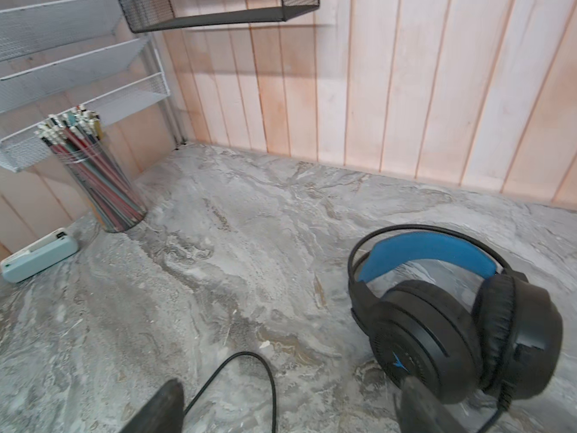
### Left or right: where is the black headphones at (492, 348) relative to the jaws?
right

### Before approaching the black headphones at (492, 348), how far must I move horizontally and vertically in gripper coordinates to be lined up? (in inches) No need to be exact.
right by 6; down by 4

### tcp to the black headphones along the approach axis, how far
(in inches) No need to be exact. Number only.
4

